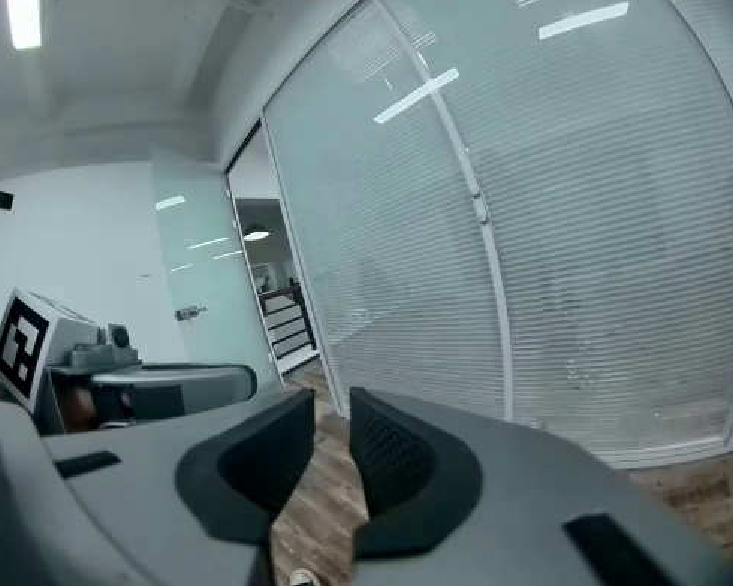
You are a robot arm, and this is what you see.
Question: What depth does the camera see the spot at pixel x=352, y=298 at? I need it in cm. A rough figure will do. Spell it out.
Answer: One hundred forty-two centimetres

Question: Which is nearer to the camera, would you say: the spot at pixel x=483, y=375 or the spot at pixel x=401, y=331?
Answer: The spot at pixel x=483, y=375

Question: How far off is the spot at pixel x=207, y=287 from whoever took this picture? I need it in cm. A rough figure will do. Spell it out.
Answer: Two hundred four centimetres

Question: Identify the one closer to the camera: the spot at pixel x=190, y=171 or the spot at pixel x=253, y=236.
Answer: The spot at pixel x=190, y=171

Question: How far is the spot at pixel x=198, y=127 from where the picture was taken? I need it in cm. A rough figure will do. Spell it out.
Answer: One hundred ninety-two centimetres

